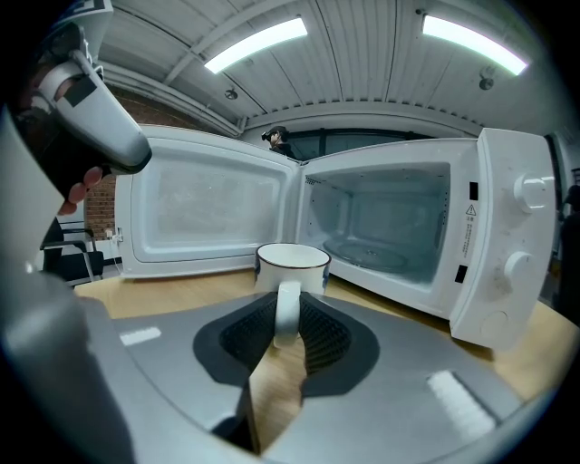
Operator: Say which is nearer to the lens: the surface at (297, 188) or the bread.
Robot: Not in frame.
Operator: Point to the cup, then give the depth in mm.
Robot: (293, 257), 144mm
